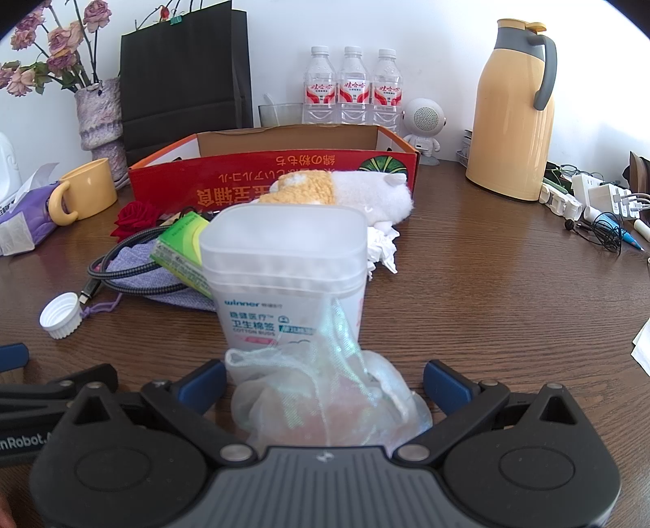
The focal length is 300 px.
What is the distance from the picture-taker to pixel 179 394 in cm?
8.5

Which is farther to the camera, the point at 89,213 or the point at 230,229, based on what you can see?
the point at 89,213

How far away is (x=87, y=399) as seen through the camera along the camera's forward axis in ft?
0.21

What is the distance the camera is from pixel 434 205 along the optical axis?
35.2cm

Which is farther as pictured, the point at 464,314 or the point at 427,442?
the point at 464,314

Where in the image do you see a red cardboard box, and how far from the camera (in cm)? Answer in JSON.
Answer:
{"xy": [244, 178], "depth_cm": 29.3}

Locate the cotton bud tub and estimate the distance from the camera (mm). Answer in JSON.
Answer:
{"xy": [284, 276], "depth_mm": 104}

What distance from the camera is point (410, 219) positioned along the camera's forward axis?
12.36 inches

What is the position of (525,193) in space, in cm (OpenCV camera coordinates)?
(32.1, -16.2, 39.3)

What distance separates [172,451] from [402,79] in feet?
2.04

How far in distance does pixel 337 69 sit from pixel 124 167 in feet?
1.64

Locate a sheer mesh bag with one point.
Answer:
(320, 393)

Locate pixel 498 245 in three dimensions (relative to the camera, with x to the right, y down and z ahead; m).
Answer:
(0.179, -0.049, 0.277)

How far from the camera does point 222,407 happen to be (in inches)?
5.09

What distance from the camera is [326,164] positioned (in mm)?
285

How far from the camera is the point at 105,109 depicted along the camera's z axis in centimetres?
41.2

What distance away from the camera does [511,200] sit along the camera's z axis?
1.303ft

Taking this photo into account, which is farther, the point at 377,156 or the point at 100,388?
the point at 377,156

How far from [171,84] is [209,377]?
0.56m

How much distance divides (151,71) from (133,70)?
0.05 metres

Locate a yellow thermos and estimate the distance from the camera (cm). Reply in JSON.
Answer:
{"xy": [514, 109], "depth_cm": 32.5}
